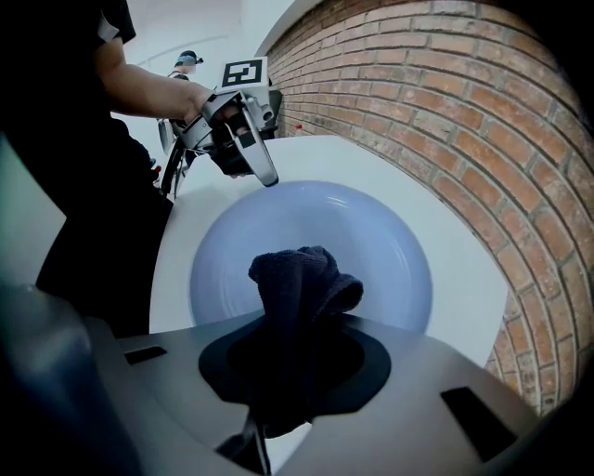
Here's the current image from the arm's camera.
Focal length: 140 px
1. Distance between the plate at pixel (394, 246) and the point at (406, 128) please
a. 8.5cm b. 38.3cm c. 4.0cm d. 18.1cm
b.
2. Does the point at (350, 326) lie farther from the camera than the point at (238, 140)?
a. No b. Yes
a.
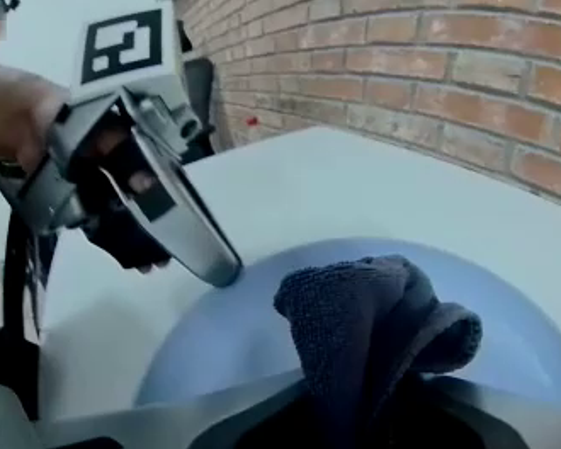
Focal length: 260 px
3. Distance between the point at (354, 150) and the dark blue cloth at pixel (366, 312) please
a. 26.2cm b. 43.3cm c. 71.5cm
b.
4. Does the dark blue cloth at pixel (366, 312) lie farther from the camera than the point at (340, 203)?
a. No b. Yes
a.
